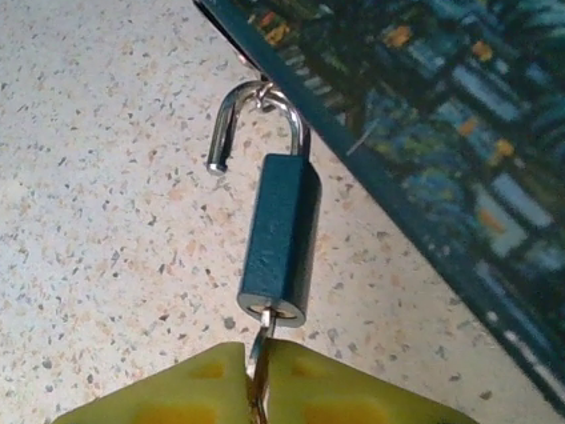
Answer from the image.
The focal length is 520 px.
Input: Depth to the key seen at (x=260, y=366), please. Measure in cm.
Output: 8.4
Input: Depth to the padlock seen at (x=279, y=232), please. Measure in cm.
Output: 9.0
Input: Depth to the surface at (x=429, y=372), please. Measure in cm.
Output: 12.0
Input: Depth to the surface at (x=13, y=266), please. Measure in cm.
Output: 19.5
Input: Depth to the surface at (x=79, y=170), please. Measure in cm.
Output: 19.6
Input: Depth to the surface at (x=215, y=362), please. Measure in cm.
Output: 8.4
